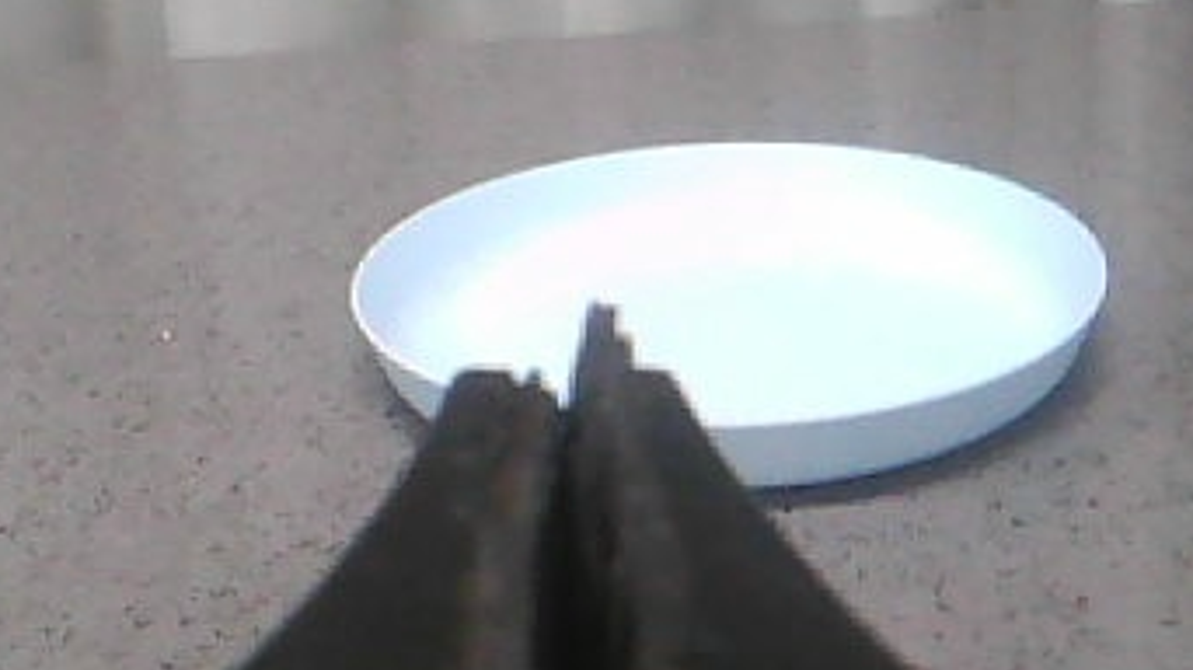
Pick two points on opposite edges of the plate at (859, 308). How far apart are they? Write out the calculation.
Real size ≈ 17.5 cm
Edges: (354, 314), (1097, 314)
Size in pixels = 1097 − 354 = 743 px
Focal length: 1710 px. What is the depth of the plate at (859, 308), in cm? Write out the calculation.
Depth = focal length × real size ÷ size in pixels = 1710 × 17.5 ÷ 743 = 40.3 cm
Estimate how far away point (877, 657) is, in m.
0.082
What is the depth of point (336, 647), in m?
0.081
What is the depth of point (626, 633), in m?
0.086
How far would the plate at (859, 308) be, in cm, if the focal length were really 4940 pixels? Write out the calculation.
Depth = focal length × real size ÷ size in pixels = 4940 × 17.5 ÷ 743 = 116.4 cm
